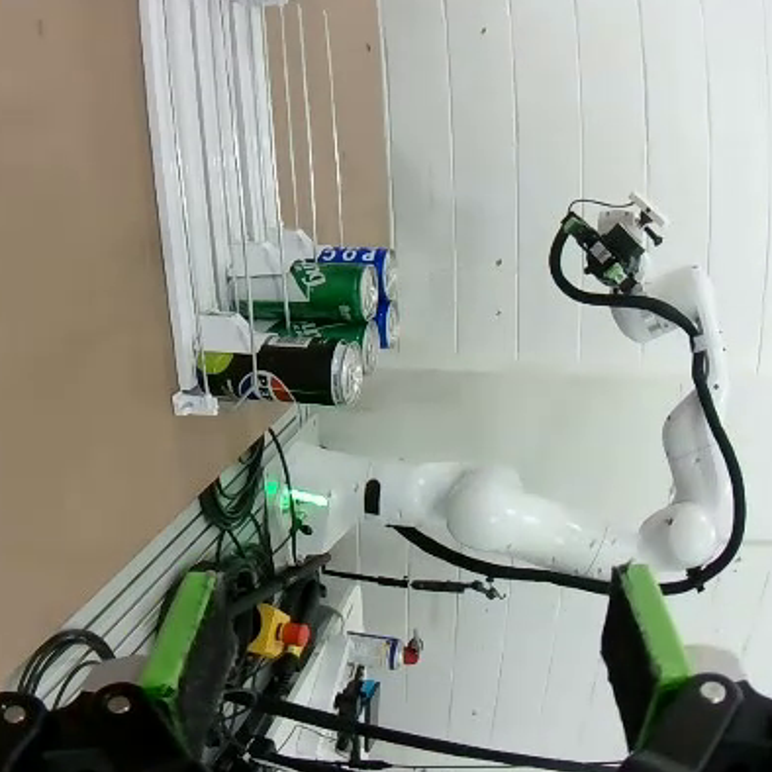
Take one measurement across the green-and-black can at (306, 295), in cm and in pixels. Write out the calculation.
Actual size ≈ 5.3 cm
Edges: (306, 261), (306, 320)
Size in pixels = 320 - 261 = 59 px
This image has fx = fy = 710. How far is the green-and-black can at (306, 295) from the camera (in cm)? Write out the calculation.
Depth = focal length · actual size / size in pixels = 710 · 5.3 / 59 = 63.8 cm
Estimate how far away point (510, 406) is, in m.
2.095
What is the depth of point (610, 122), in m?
1.792
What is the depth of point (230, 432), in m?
0.704
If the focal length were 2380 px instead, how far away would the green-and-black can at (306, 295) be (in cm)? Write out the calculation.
Depth = focal length · actual size / size in pixels = 2380 · 5.3 / 59 = 213.8 cm
